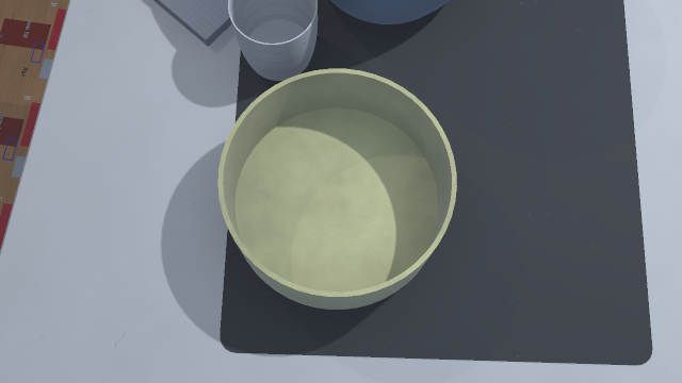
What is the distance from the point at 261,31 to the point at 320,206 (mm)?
149 millimeters.
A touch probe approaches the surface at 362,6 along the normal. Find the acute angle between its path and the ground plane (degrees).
12 degrees.
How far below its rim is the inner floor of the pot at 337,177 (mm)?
61 millimeters.
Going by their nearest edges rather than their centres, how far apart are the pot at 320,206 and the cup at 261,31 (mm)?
23 millimeters.
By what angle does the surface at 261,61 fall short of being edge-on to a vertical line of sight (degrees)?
3 degrees.
